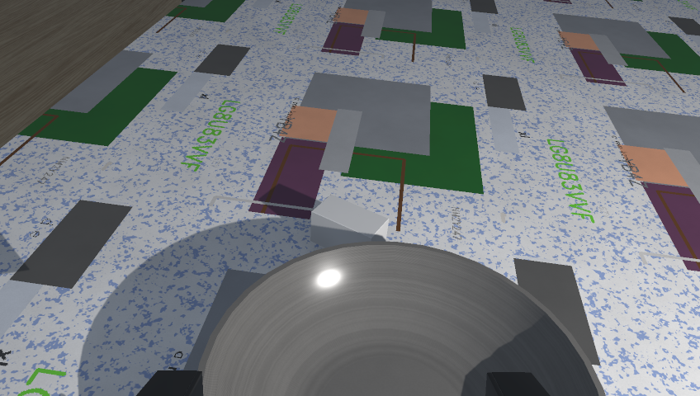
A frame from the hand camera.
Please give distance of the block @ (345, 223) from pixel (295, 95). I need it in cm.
22.7 cm
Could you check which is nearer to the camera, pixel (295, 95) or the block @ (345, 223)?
the block @ (345, 223)
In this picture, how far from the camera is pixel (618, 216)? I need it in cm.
39.8 cm
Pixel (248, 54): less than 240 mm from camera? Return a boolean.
false
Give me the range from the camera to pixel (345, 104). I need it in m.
0.512 m
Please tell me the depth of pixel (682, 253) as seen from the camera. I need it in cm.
36.9 cm
